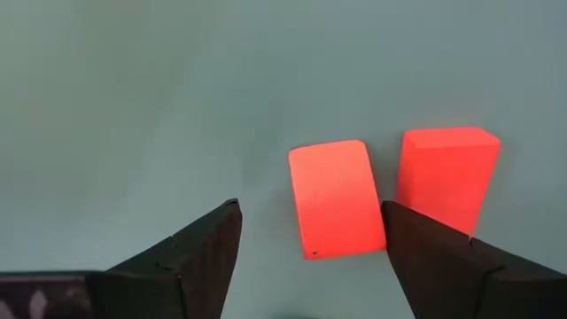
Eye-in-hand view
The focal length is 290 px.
Operator: If I'm looking through this camera, how far away is the red block near column 337, row 204? Roughly is fine. Answer in a sentence.
Robot: The red block near column 337, row 204 has a depth from the camera of 10 centimeters.
